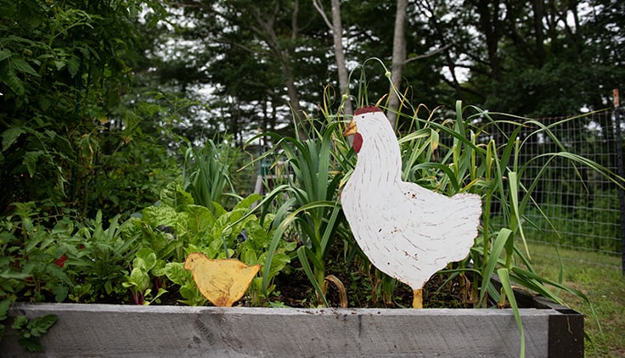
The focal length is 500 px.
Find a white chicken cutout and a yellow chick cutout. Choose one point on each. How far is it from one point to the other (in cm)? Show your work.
White chicken cutout: at (402, 209), depth: about 111.7 cm
Yellow chick cutout: at (221, 277), depth: about 109.2 cm
Offset in the image plane: about 42.6 cm
Depth offset = 111.7 - 109.2 = 2.5 cm
Straight-line distance = sqrt(offset in the image plane^2 + depth offset^2) = sqrt(42.6^2 + 2.5^2) = 42.7 cm
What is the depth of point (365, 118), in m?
1.162
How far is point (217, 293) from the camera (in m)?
1.095
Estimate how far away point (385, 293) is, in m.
1.248
